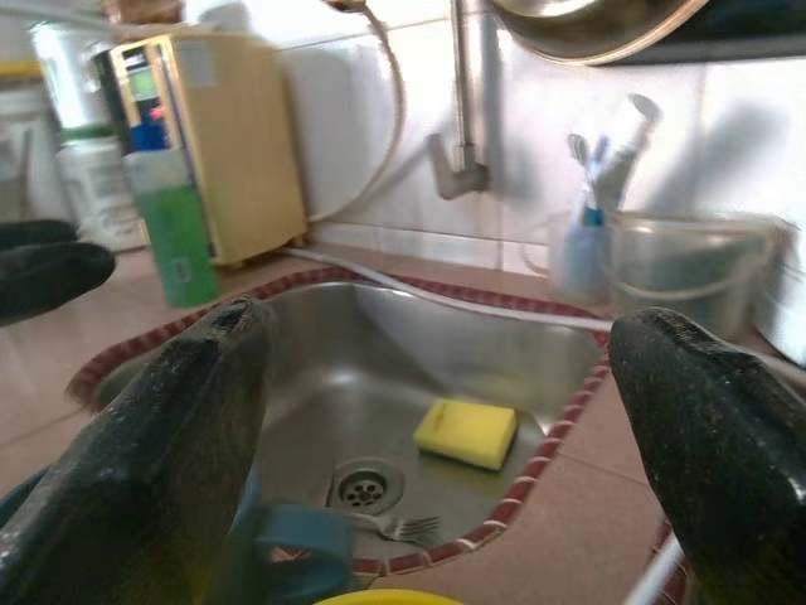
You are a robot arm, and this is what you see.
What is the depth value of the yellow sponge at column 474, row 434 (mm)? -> Around 530mm.
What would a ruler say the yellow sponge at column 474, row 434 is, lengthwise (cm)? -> 9.5cm end to end.
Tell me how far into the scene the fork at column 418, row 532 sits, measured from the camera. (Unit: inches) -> Approximately 18.0in.
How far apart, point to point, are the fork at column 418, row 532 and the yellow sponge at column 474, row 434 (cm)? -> Best guess: 11.8cm.
